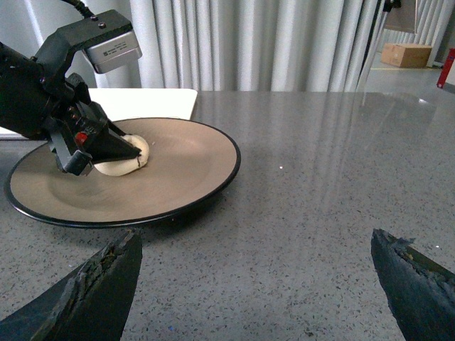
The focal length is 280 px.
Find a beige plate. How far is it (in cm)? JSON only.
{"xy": [195, 159], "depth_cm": 33.2}
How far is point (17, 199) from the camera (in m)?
0.218
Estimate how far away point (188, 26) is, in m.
0.637
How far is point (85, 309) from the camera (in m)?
0.069
